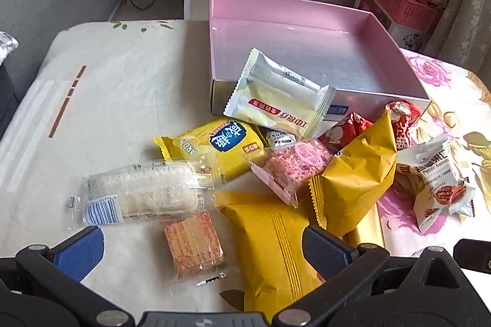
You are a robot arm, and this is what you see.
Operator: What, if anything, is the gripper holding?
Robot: The gripper does not appear to be holding anything.
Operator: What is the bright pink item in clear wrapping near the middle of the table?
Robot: A wrapped pink snack
Operator: Width of the flat orange wafer located at [193, 243] greater than 70 mm? (Y/N)
Robot: N
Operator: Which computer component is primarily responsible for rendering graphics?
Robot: The graphics processing unit
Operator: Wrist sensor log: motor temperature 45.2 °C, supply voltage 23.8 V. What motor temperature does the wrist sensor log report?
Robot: The reported motor temperature is 45.2 °C.
Operator: how far the pink box located at [288, 10] from the glossy white packet located at [282, 98]
Robot: 215 mm
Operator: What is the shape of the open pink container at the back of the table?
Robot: The open pink container is rectangular.
